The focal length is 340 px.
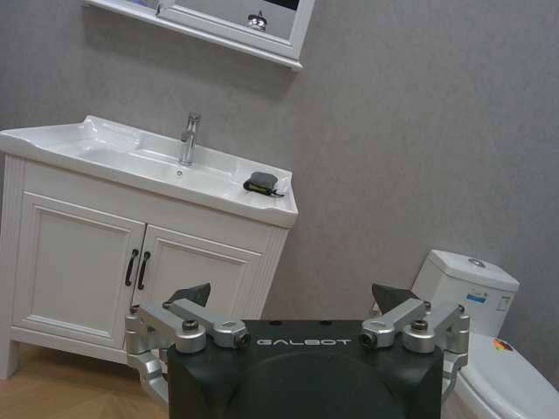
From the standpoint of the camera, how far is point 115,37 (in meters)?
1.222

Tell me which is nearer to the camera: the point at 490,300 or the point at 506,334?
the point at 490,300

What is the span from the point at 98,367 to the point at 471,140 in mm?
1644

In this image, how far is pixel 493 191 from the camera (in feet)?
4.572

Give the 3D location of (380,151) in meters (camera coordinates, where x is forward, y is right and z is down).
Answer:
(1.346, 0.417, -0.239)

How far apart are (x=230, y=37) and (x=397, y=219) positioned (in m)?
0.951

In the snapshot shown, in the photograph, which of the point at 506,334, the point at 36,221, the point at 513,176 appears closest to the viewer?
the point at 36,221

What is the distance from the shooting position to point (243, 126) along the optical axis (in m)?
1.314

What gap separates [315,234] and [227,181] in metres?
0.443

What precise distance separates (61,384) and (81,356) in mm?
123

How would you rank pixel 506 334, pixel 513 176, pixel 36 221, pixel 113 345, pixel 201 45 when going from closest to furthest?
pixel 36 221
pixel 113 345
pixel 201 45
pixel 513 176
pixel 506 334

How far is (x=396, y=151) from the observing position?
134.7 cm

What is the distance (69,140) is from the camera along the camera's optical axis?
3.594 ft

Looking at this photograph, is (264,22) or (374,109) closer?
(264,22)

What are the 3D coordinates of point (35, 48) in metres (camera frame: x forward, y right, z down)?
(1.229, -0.870, -0.595)

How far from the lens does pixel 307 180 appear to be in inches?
54.26

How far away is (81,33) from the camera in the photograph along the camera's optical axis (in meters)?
1.217

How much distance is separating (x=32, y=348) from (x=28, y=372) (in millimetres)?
103

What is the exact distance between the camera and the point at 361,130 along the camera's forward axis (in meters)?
1.323

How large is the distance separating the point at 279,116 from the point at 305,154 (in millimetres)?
175

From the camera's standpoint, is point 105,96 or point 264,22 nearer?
point 264,22

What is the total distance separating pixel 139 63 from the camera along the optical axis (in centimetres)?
124.7

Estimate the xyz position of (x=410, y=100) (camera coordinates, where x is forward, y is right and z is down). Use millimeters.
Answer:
(1294, 519, -424)
